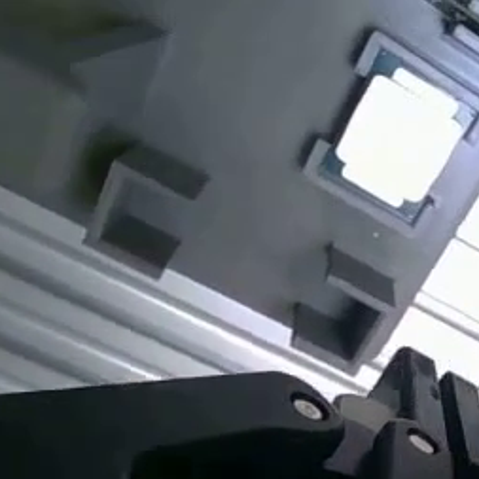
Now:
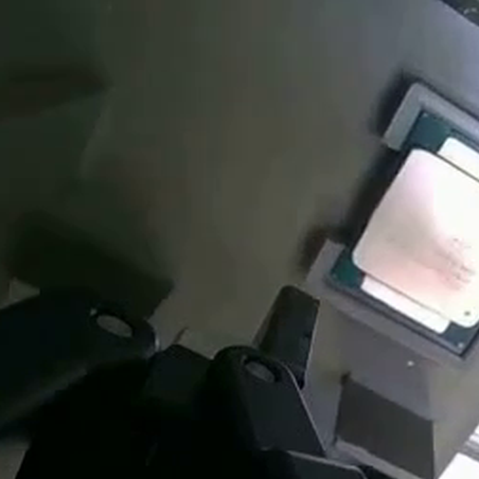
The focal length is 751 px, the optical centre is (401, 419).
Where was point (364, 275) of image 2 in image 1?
[344, 165]
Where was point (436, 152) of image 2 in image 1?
[390, 77]
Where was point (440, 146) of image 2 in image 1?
[393, 73]
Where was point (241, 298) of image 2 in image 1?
[256, 186]
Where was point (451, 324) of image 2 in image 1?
[404, 201]
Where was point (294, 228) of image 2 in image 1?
[293, 134]
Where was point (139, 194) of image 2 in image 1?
[186, 110]
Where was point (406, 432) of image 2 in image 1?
[373, 280]
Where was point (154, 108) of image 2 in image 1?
[198, 49]
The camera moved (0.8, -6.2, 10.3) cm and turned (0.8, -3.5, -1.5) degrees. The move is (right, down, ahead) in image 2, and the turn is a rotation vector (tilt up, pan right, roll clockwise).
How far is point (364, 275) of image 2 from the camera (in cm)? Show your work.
Match in image 1: (344, 165)
Lens distortion: small
Corrected for the turn = (344, 165) rotated by (-0.8, 3.5, 1.5) degrees = (397, 176)
Parallax in y = 176 - 275 = -99 px
Pixels from centre = 176 - 419 = -243 px
Depth = (focal length * move down - pixels from centre * move ahead) / parallax = (751 * (-6.2) - (-243) * 10.3) / (-99) = (-4656.2 - (-2502.9)) / (-99) = -2153.3 / (-99) = 21.8 cm
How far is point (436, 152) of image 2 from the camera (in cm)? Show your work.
Match in image 1: (390, 77)
Lens distortion: small
Corrected for the turn = (390, 77) rotated by (-0.8, 3.5, 1.5) degrees = (445, 90)
Parallax in y = 90 - 152 = -62 px
Pixels from centre = 90 - 419 = -329 px
Depth = (focal length * move down - pixels from centre * move ahead) / parallax = (751 * (-6.2) - (-329) * 10.3) / (-62) = (-4656.2 - (-3388.7)) / (-62) = -1267.5 / (-62) = 20.4 cm
